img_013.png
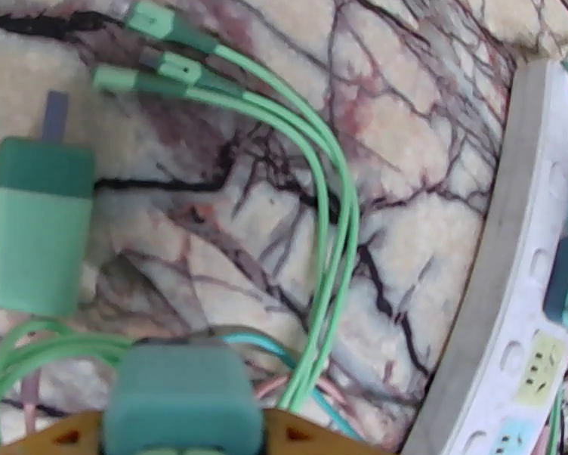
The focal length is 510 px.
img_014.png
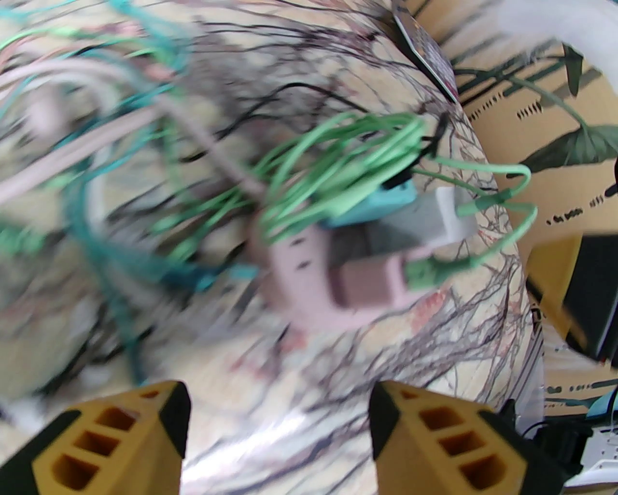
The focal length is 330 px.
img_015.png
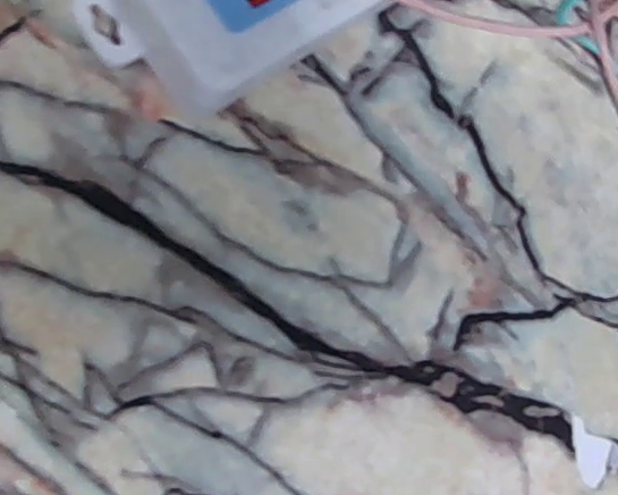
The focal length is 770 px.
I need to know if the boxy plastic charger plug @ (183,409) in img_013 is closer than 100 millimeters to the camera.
yes
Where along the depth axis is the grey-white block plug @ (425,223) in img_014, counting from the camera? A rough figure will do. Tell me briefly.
162 millimeters or so.
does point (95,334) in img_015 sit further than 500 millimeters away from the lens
no
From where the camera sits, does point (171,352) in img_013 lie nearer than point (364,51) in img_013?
yes
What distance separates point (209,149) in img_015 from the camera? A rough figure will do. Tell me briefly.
Approximately 223 millimeters.
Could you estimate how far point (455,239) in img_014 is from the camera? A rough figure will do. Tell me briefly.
159 millimeters.
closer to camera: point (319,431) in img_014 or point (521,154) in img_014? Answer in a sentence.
It's point (319,431) in img_014.
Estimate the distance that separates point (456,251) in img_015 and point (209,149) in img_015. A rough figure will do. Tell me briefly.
About 90 millimeters, straight-line.
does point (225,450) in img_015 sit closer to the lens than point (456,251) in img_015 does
yes
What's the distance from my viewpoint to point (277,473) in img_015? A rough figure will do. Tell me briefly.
218 millimeters.
